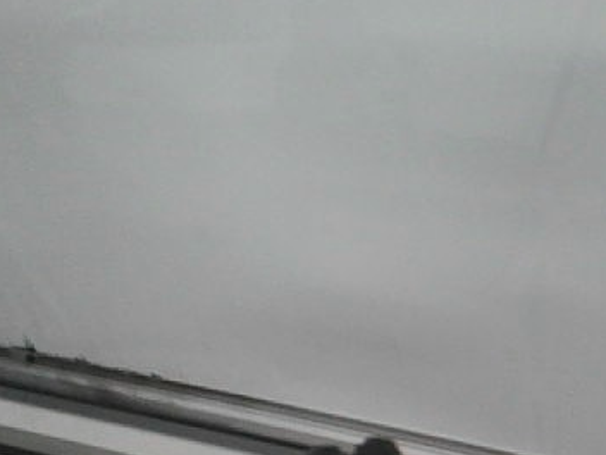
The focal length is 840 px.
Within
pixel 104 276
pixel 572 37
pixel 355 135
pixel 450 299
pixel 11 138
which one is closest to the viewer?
pixel 572 37

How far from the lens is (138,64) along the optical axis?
0.234 metres

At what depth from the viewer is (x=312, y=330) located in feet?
0.924

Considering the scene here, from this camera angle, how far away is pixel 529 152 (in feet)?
0.674

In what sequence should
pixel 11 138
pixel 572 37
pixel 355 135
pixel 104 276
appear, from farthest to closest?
1. pixel 104 276
2. pixel 11 138
3. pixel 355 135
4. pixel 572 37

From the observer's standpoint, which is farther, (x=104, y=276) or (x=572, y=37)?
(x=104, y=276)

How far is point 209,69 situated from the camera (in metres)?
0.226

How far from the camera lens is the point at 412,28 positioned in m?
0.196

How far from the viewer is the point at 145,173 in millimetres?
261

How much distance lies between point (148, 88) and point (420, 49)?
0.080m

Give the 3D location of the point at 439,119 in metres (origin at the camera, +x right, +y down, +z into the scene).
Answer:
(0.034, -0.027, 0.209)

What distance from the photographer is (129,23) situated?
22.6 centimetres

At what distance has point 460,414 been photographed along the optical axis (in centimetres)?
28.2

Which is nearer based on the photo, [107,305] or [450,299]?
[450,299]

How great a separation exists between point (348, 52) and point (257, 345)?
12.7 centimetres

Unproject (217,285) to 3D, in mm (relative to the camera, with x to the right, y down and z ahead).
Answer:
(-28, 19, 284)

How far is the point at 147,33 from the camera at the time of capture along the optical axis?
0.226 metres

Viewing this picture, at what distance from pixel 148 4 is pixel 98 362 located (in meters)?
0.173

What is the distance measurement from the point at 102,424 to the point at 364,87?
24.1 centimetres

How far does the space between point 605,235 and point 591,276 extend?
0.59 inches

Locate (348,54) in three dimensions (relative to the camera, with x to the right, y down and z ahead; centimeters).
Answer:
(1.1, -4.2, 20.7)

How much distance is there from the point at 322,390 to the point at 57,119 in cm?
12.8

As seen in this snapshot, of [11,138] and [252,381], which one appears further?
[252,381]
